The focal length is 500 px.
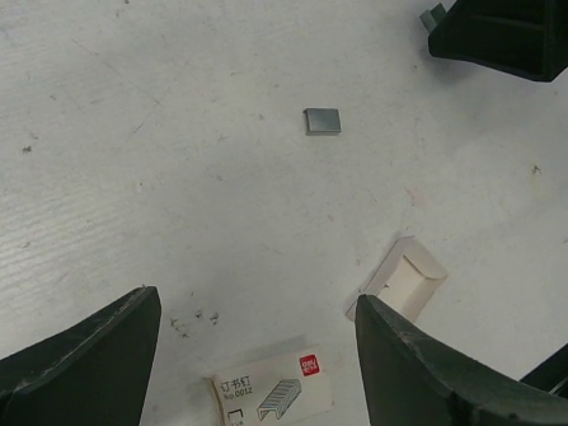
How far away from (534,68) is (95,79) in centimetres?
20.2

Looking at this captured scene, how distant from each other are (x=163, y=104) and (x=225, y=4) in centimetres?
6.5

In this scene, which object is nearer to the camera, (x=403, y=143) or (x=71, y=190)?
(x=71, y=190)

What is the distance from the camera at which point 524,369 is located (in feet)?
0.957

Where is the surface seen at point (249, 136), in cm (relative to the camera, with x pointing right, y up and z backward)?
(-1.7, 3.7, -24.9)

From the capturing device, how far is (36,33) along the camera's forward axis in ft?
0.714

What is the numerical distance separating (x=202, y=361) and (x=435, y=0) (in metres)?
0.254

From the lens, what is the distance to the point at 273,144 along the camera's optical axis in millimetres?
253

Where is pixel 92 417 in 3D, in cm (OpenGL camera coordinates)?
(-3.8, -4.1, -9.5)

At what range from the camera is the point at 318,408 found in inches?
8.55

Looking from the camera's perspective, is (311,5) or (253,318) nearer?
(253,318)

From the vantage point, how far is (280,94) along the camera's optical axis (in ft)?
0.852

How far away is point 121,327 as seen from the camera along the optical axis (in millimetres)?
114

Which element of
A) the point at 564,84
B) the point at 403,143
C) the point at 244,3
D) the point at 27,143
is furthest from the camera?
the point at 564,84

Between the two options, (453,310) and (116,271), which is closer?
(116,271)

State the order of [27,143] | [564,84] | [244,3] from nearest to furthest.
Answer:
1. [27,143]
2. [244,3]
3. [564,84]

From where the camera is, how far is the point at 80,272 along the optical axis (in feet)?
0.676

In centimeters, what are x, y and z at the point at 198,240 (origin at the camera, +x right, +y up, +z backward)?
(-3.9, -1.3, -22.9)

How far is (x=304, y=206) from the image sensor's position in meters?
0.253

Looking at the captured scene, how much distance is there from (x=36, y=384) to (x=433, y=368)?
6.7cm

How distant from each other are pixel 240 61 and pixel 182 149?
56mm

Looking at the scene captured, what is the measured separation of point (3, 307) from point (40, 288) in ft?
0.050

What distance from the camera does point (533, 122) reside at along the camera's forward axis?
33.1 centimetres
